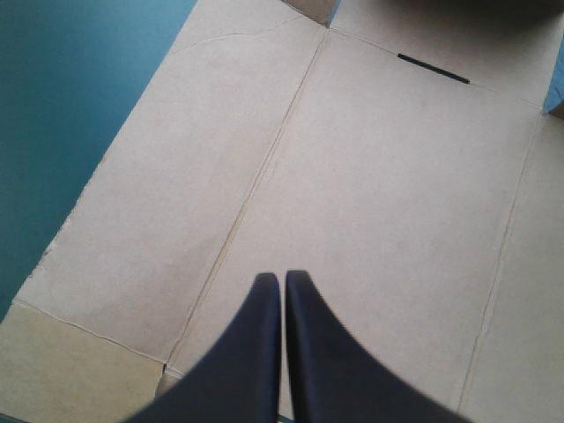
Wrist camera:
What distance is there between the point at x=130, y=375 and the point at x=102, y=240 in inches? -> 3.6 inches
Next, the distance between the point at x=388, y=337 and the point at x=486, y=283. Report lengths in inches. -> 3.1 inches
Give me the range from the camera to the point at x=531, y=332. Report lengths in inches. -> 11.5 inches
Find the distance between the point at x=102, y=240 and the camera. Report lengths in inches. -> 11.8 inches
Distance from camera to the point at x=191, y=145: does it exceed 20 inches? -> No
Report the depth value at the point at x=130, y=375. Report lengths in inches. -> 10.8 inches
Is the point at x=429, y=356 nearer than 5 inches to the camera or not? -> No
